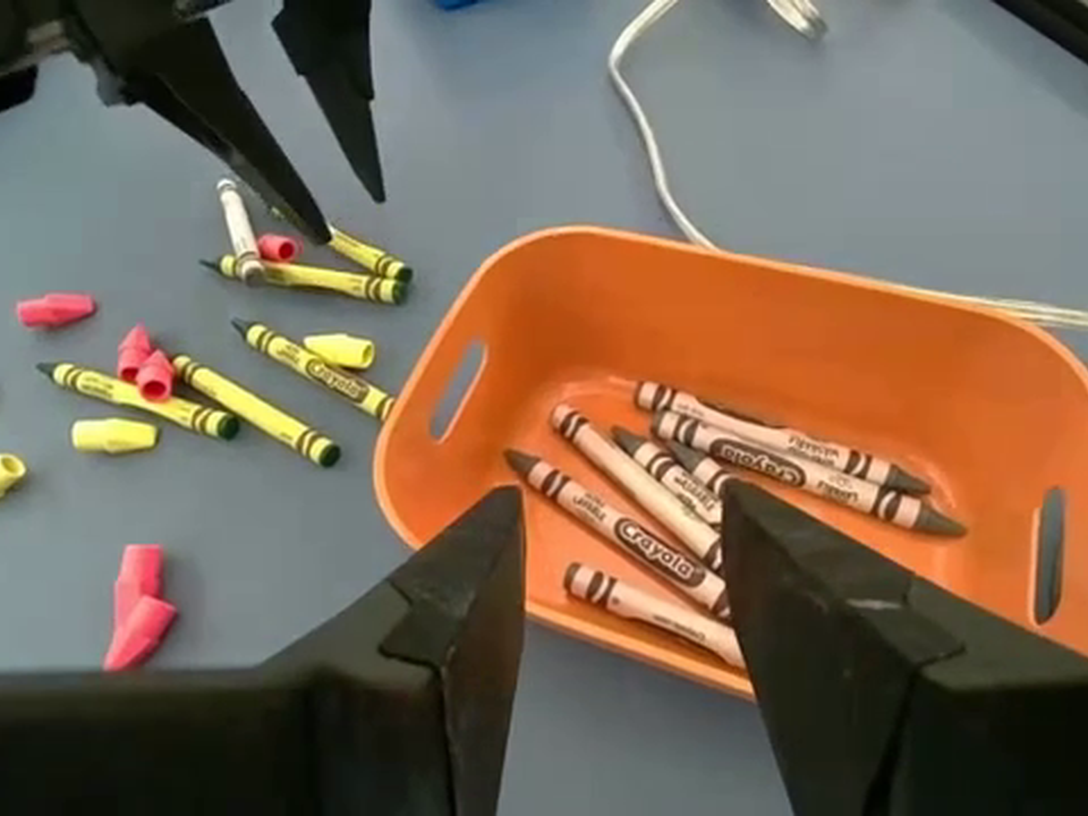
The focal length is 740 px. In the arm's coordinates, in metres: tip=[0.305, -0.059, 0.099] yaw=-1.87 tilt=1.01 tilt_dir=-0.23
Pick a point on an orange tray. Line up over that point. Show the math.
Orange tray: pixel (737, 295)
Spot straight below the gripper: (640, 719)
Offset right in the image ≈ 0.034 m
Offset up in the image ≈ 0.099 m
Image right, in the arm's axes = (cos(yaw), sin(yaw)) = (cos(-1.87), sin(-1.87)) = (-0.295, -0.956)
Image up, in the arm's axes = (-sin(yaw), cos(yaw)) = (0.956, -0.295)
Move = offset right · image right + offset up · image up = 0.034 · (-0.295, -0.956) + 0.099 · (0.956, -0.295) = (0.085, -0.062) m
Goal = tip + move = (0.305, -0.059) + (0.085, -0.062) = (0.390, -0.121) m
Distance to move = √(0.085² + (-0.062)²) = 0.105 m
Lined up to begin with (within 0.02 m)? 0.105 ≥ 0.02, so no
